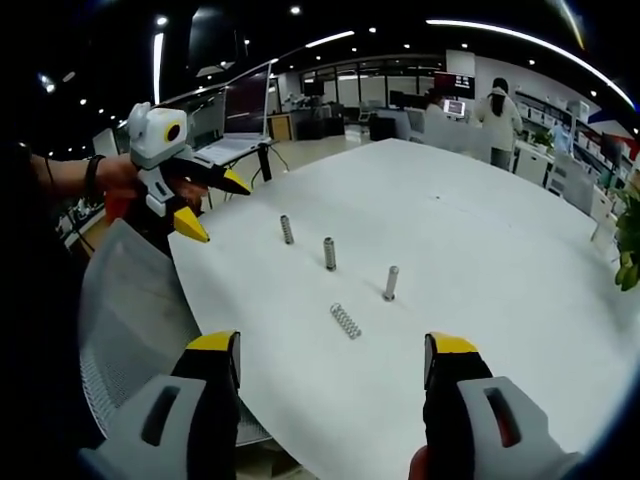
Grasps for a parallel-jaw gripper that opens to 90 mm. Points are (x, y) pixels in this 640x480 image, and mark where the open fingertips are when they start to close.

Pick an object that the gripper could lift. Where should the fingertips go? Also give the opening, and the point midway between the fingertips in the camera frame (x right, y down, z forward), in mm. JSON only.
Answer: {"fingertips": [[318, 257], [342, 254]], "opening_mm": 37, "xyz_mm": [4, 18, 323]}

